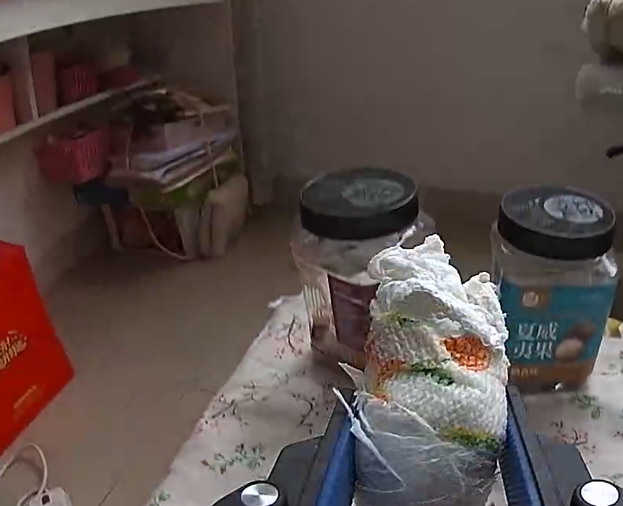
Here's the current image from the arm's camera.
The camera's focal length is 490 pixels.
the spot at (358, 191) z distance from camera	37 cm
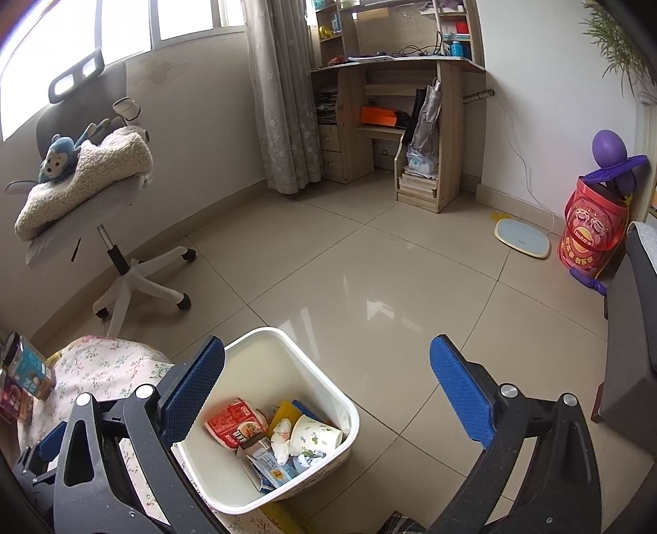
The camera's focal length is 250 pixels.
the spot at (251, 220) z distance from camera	123 cm
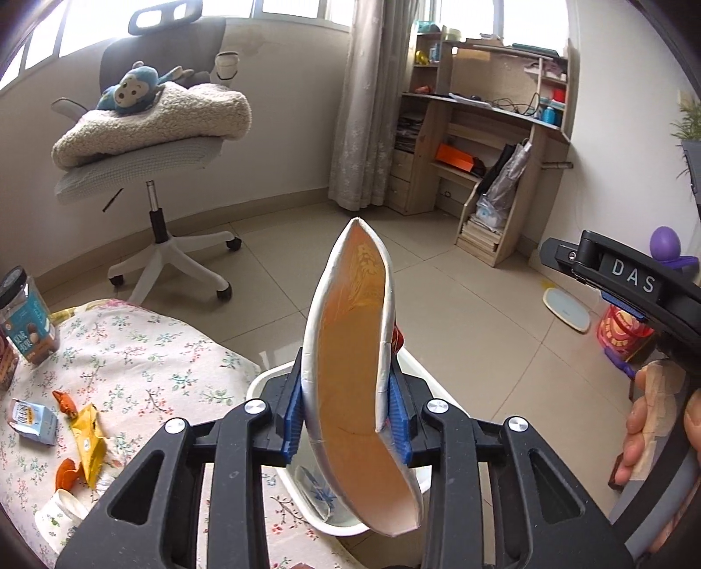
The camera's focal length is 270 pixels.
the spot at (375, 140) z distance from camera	119 cm
